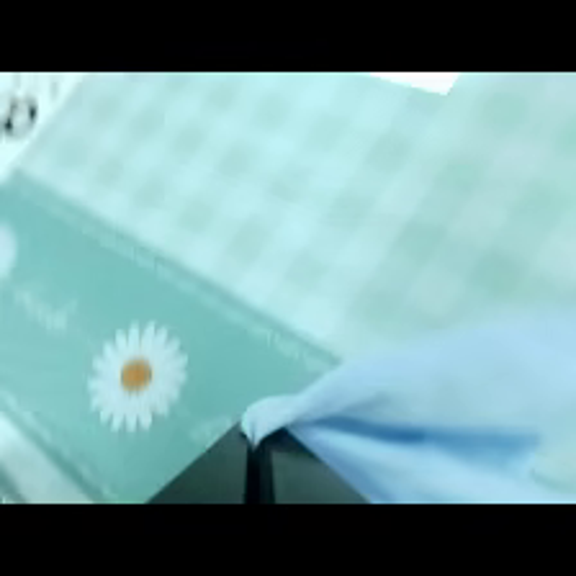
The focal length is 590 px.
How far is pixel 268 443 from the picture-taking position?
171 mm

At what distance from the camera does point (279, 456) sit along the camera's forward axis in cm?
16.1

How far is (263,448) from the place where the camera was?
172 millimetres
